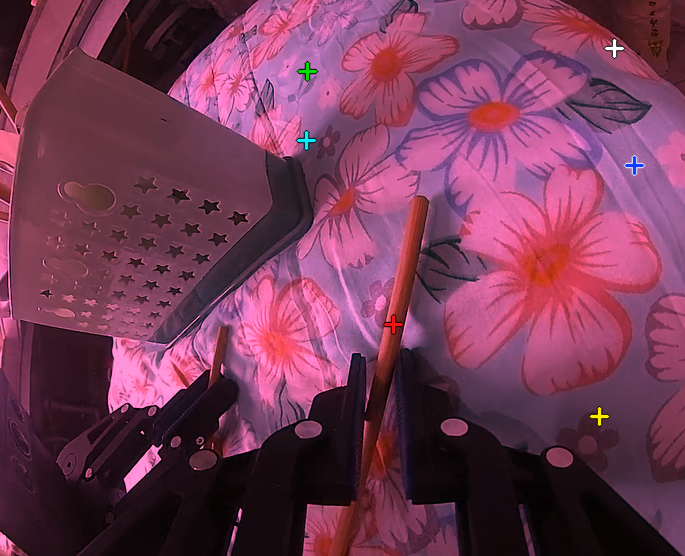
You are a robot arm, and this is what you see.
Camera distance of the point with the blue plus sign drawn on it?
Estimated at 70 mm.
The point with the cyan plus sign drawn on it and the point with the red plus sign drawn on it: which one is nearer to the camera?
The point with the red plus sign drawn on it sits closer.
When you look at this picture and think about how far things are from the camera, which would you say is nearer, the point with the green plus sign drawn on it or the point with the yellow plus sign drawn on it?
The point with the yellow plus sign drawn on it is in front.
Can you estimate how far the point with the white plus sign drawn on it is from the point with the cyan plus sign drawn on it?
They're about 161 mm apart.
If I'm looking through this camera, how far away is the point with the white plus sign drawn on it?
Estimated at 78 mm.
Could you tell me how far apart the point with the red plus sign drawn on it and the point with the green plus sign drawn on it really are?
About 164 mm.
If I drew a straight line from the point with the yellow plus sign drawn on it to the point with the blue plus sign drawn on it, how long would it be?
It comes to 74 mm.
